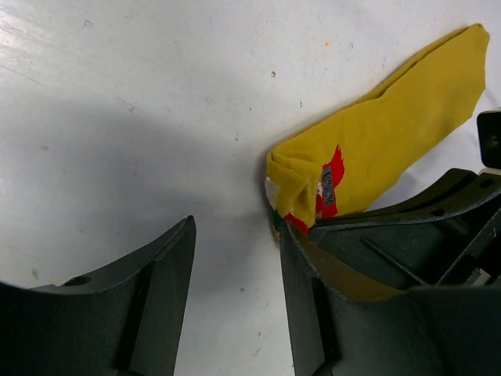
Q: To get my fingers lined up with the mustard-yellow sock at (327,171), which way and how far do I move sideways? Roughly is fine. Reply in plain English.
A: Taken left-right from the claw, the mustard-yellow sock at (327,171) is located 52 millimeters to the right.
Q: Robot, how far forward along the gripper's pointing direction is the mustard-yellow sock at (327,171) from your fingertips? Roughly is fine. Reply in plain English.
A: The fingertips would draw level with the mustard-yellow sock at (327,171) after a forward move of 45 millimeters.
